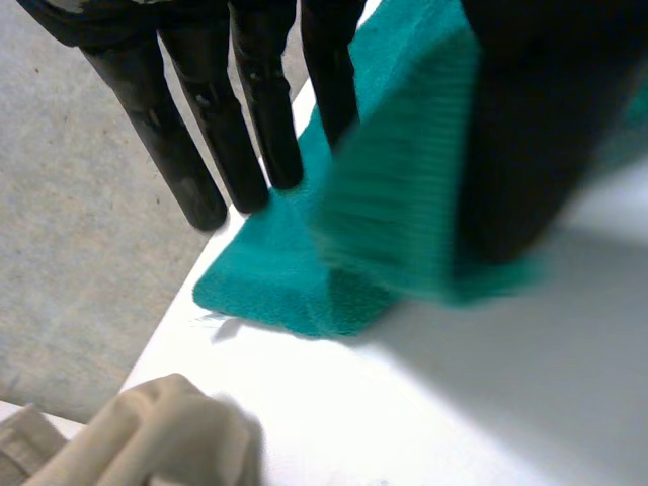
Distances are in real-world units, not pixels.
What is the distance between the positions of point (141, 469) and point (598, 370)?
151mm

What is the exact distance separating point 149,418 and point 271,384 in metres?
0.080

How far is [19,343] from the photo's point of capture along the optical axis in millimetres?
572

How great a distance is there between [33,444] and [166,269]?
1.234 ft

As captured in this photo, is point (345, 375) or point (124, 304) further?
point (124, 304)

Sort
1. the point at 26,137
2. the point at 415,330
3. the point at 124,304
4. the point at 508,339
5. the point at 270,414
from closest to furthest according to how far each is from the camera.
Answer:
the point at 508,339 < the point at 415,330 < the point at 270,414 < the point at 26,137 < the point at 124,304

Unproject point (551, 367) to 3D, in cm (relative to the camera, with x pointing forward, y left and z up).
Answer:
(11.8, -6.7, -3.6)

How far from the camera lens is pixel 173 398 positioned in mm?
193

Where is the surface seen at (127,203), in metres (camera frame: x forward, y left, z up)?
(0.603, 0.302, 0.066)

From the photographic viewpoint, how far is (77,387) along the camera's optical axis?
0.610 meters

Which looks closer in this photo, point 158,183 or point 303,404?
point 303,404

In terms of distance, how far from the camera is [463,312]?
0.500 feet

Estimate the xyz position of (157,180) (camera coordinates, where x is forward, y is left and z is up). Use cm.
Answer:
(61.7, 26.1, 10.2)

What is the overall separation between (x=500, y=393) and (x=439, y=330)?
3.6cm

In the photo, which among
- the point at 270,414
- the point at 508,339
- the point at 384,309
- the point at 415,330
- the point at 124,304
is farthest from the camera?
the point at 124,304

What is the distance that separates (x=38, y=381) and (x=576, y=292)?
71.2 cm

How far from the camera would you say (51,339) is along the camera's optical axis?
1.926 feet

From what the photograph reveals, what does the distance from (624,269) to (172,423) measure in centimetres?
17.6

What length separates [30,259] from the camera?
1.849ft

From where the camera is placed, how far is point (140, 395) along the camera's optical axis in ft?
0.743

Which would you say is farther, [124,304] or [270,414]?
[124,304]

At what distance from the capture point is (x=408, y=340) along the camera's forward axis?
0.167 meters

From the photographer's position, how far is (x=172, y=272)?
644mm
